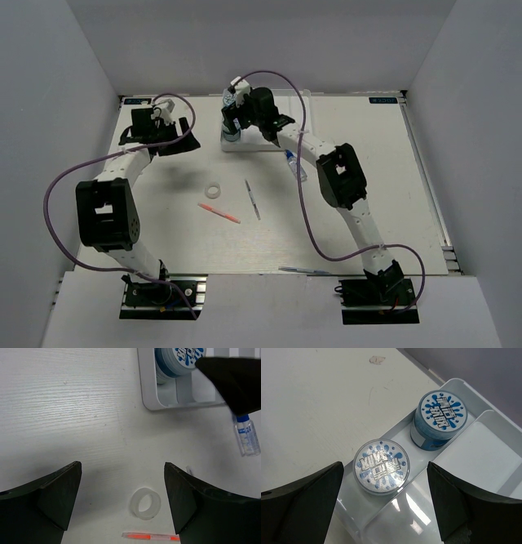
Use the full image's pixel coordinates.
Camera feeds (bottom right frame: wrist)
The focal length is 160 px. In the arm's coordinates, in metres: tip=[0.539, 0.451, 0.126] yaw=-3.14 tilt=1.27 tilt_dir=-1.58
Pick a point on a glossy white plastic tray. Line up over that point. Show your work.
Glossy white plastic tray: pixel (489, 446)
Spot straight below the gripper: (384, 472)
Gap right in the image ≈ 0.171 m
Gap up in the image ≈ 0.063 m
Image right, in the arm's axes = (cos(yaw), sin(yaw)) = (cos(-3.14), sin(-3.14)) = (-1.000, -0.002)
Image up, in the arm's axes = (-sin(yaw), cos(yaw)) = (0.002, -1.000)
Move = gap right × image right + gap up × image up = 0.171 × (-1.000, -0.002) + 0.063 × (0.002, -1.000) = (-0.171, -0.063) m
Goal = tip + move = (0.539, 0.451) + (-0.171, -0.063) = (0.368, 0.388) m
Length of the move = √((-0.171)² + (-0.063)²) = 0.182 m
Lined up already (within 0.02 m)? 0.182 ≥ 0.02, so no
